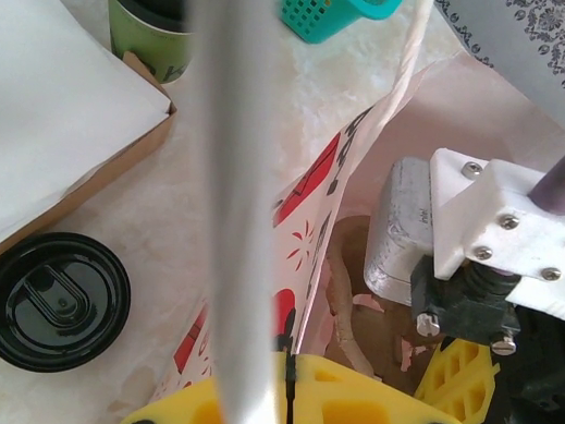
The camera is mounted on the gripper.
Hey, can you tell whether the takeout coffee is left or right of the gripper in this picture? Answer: Left
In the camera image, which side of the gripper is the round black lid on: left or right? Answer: Left
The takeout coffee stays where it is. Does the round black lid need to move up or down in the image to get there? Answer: Up
